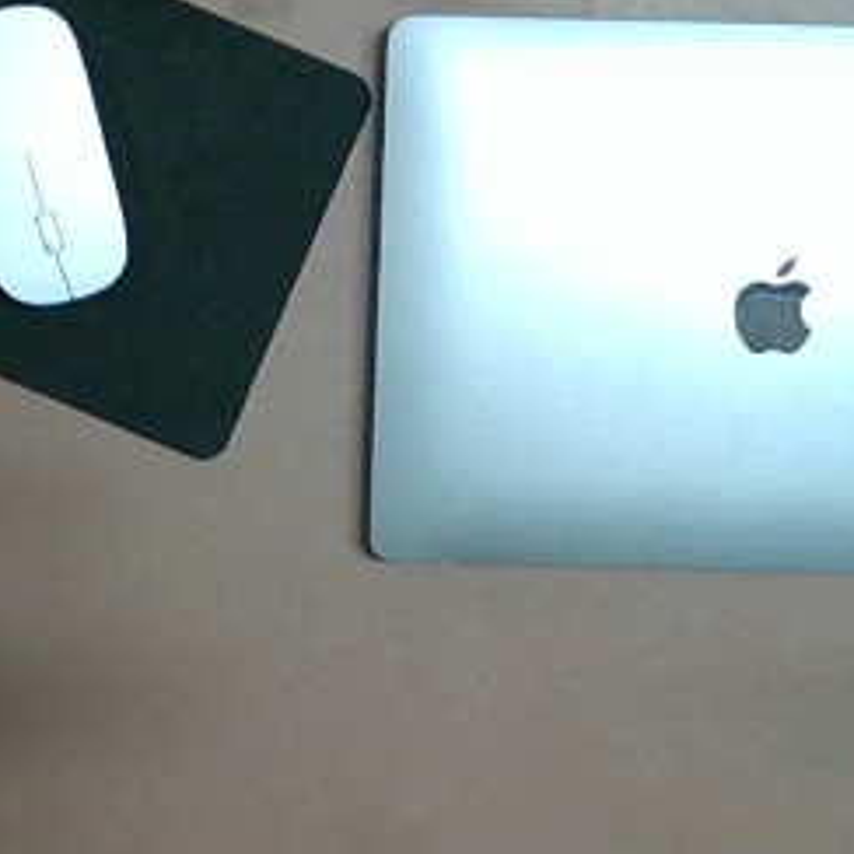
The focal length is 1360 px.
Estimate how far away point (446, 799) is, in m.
0.564
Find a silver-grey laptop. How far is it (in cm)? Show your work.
Pixel: (750, 299)
Endpoints: (770, 567), (784, 24)
Span in the image = √((784 − 770)² + (567 − 24)²) = 543 px
True span ≈ 20.9 cm
Distance = focal length × true span / span in the image = 1360 × 20.9 / 543 = 52.3 cm
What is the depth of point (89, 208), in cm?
51.0
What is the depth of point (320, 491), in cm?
54.5
